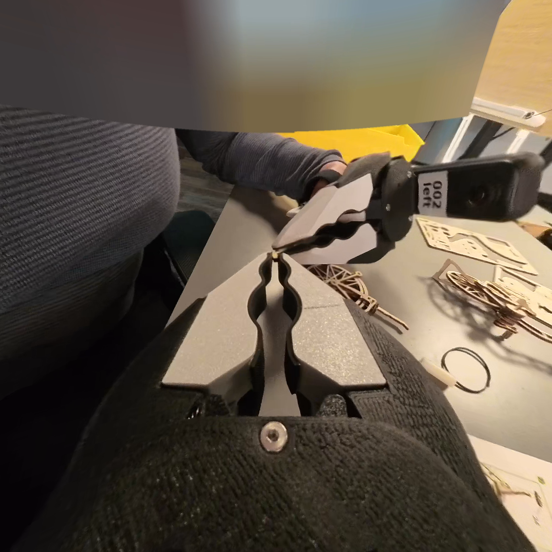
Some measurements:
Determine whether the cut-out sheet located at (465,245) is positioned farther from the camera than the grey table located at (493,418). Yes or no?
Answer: yes
